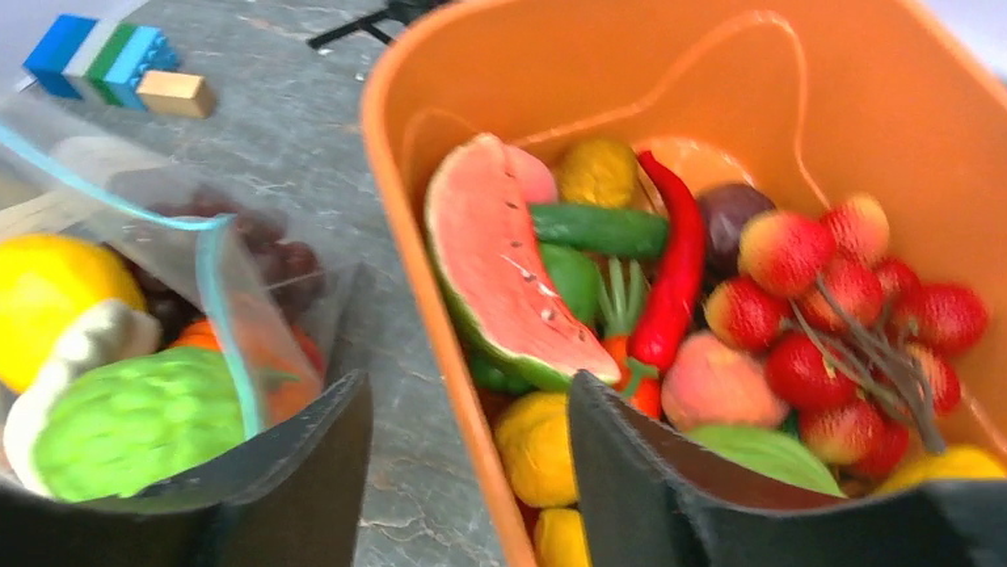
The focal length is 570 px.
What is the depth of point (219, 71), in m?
0.501
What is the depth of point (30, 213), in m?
0.249
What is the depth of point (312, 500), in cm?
9.3
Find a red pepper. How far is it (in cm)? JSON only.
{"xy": [657, 335], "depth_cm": 29.8}
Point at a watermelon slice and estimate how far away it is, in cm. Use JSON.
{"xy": [512, 314], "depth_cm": 28.2}
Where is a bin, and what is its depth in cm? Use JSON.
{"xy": [835, 92], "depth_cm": 32.2}
